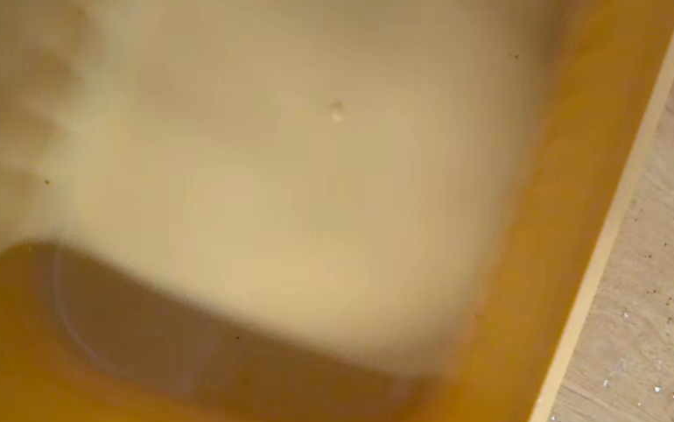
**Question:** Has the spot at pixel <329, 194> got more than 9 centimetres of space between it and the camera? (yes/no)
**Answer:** Yes

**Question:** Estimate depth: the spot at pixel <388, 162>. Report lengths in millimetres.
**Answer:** 223 millimetres from the camera.

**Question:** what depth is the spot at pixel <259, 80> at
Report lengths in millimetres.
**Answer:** 220 millimetres or so.

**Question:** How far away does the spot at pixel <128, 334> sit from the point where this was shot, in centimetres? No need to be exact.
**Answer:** 21 centimetres from the camera.

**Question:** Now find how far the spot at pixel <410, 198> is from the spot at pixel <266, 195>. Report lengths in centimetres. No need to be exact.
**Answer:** About 5 centimetres.

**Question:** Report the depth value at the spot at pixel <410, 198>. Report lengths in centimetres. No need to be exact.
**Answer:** Approximately 22 centimetres.

